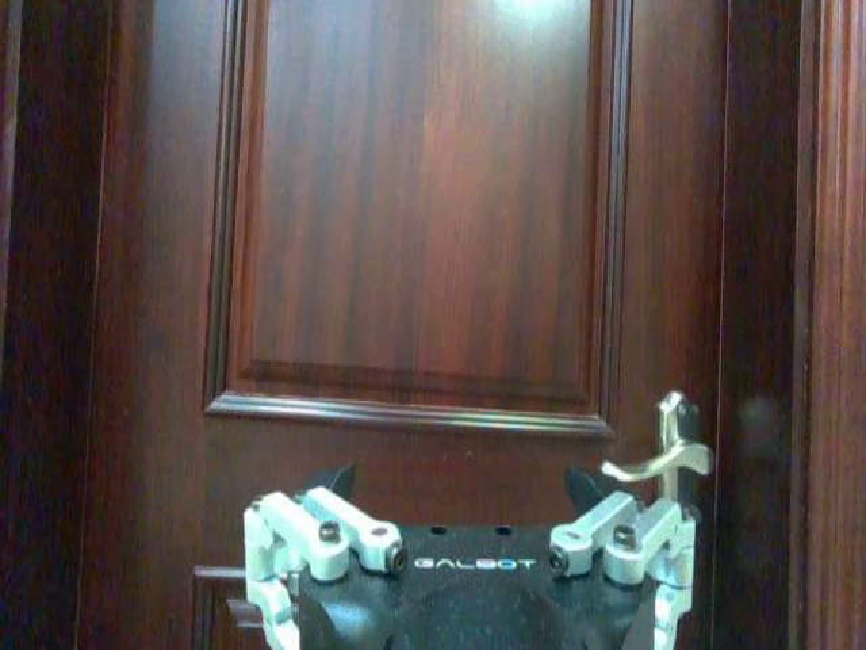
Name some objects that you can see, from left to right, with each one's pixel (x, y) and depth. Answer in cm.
1. brown wooden door: [463, 255], 47.8 cm
2. metal door handle: [679, 448], 43.6 cm

